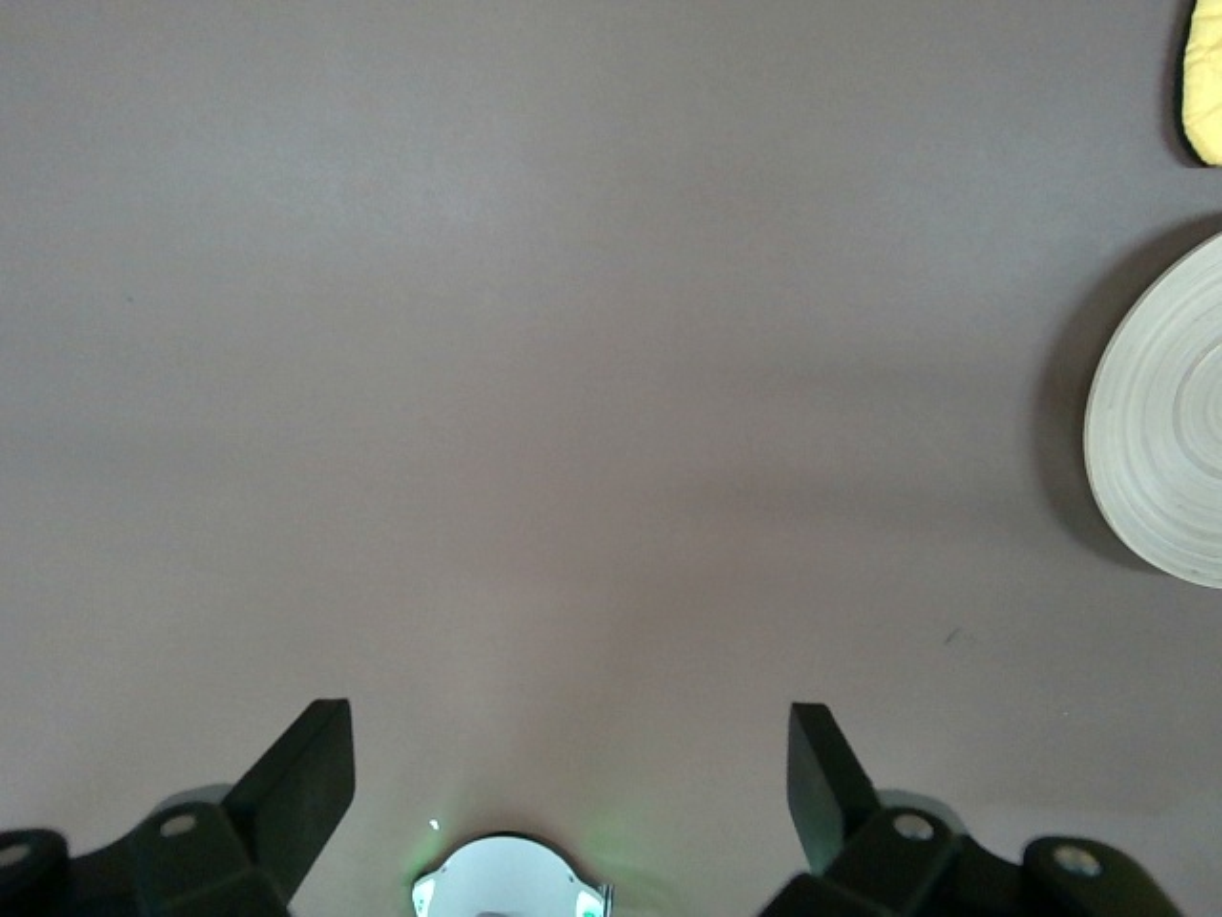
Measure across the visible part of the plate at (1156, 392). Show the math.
Physical size ≈ 22.9 cm
Opposite edges: (1153, 283), (1153, 564)
Size in the image = 564 − 283 = 281 px
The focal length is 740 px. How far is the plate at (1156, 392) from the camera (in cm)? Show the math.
Depth = focal length × physical size / size in the image = 740 × 22.9 / 281 = 60.3 cm
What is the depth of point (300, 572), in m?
0.652
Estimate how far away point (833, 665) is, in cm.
66.7
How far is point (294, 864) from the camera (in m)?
0.122
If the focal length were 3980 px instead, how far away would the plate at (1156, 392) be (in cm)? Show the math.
Depth = focal length × physical size / size in the image = 3980 × 22.9 / 281 = 324.3 cm
